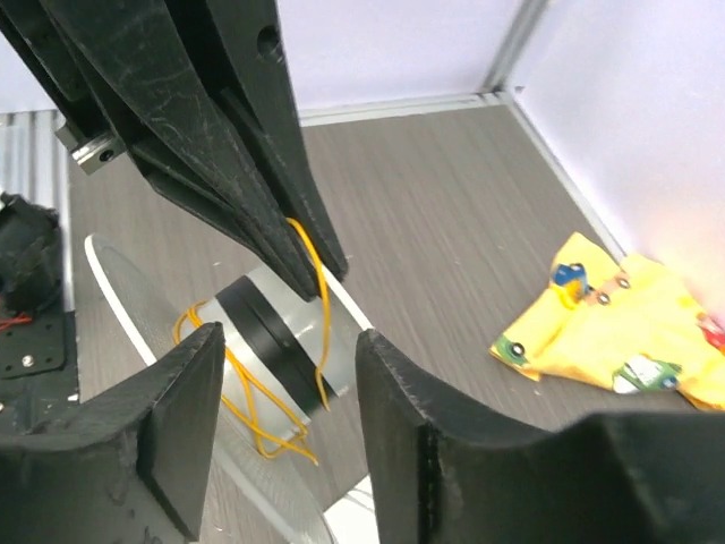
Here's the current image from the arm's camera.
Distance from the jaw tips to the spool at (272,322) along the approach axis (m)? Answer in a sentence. The remaining forward travel before the fingers are even with the spool at (272,322) is 0.037 metres.
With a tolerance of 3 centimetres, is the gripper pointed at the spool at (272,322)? No.
